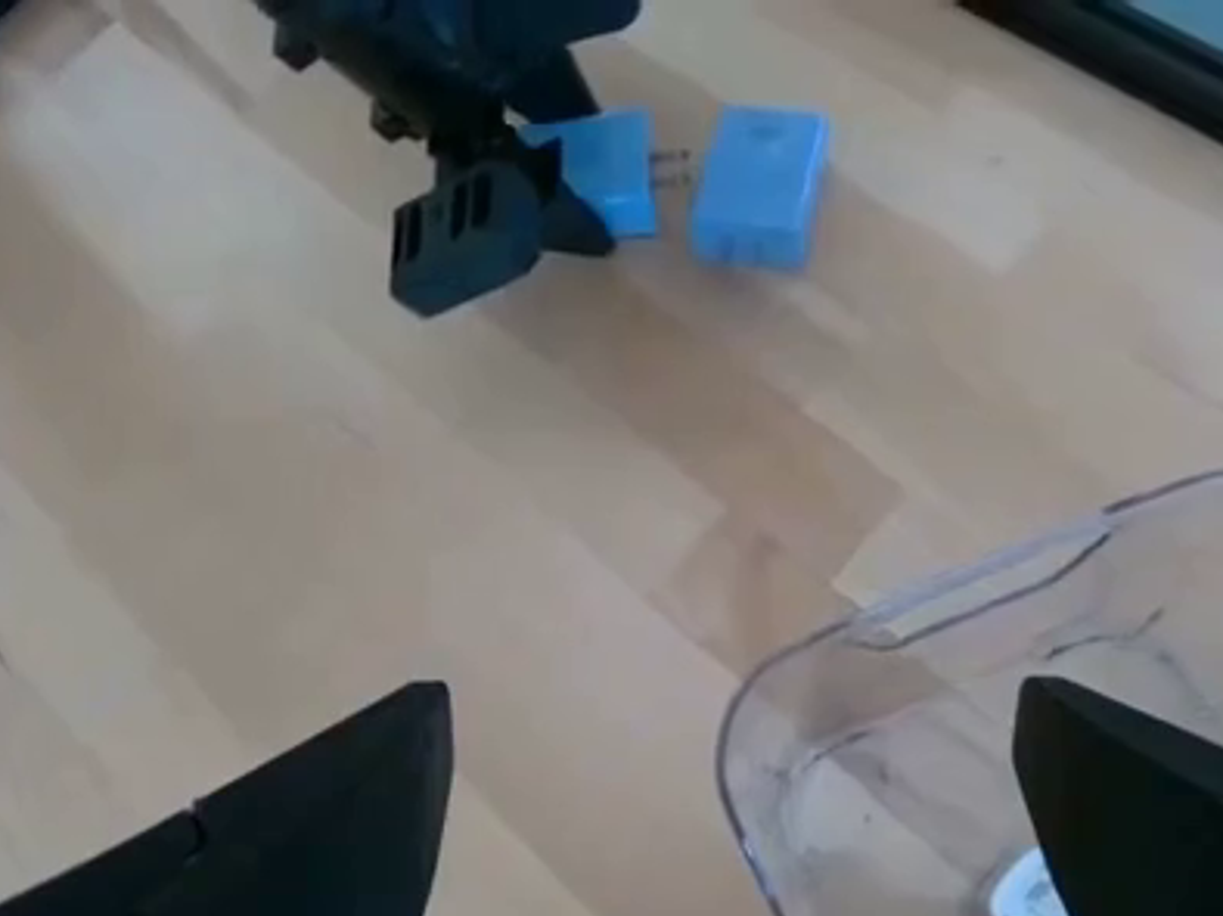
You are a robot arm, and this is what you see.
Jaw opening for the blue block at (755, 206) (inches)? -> 1.8 in
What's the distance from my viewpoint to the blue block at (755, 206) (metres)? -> 0.391 m
